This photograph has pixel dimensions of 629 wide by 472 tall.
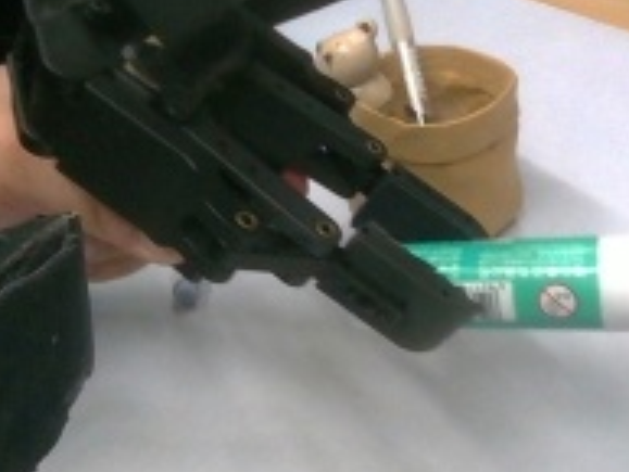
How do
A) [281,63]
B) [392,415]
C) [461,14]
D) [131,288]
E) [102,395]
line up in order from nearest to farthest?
1. [281,63]
2. [392,415]
3. [102,395]
4. [131,288]
5. [461,14]

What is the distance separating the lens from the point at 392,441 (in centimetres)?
25.7

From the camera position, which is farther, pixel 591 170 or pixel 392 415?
pixel 591 170

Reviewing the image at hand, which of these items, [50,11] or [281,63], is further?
[281,63]

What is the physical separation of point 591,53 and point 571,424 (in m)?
0.294

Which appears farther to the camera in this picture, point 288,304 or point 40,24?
point 288,304

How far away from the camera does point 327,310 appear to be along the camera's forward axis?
31.5cm

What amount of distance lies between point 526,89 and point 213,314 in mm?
244

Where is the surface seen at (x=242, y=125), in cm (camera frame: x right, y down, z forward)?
(-2.1, -3.4, 21.6)

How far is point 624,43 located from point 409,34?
0.216 m

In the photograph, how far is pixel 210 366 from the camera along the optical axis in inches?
11.98

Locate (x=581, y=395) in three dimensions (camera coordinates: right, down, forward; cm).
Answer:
(9.8, 5.8, 25.5)

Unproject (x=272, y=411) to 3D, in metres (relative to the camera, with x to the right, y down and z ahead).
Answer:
(-0.016, 0.067, 0.278)

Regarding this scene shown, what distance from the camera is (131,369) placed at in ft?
1.022

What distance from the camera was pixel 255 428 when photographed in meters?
0.274

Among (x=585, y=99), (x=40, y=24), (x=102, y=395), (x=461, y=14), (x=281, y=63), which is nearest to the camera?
(x=40, y=24)

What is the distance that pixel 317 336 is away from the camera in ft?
1.001

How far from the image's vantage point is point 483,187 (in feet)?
0.979

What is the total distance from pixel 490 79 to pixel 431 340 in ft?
0.526

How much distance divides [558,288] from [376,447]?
107 millimetres

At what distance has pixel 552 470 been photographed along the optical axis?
235mm

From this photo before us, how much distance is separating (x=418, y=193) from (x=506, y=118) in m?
0.097

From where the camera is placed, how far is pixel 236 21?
0.658ft
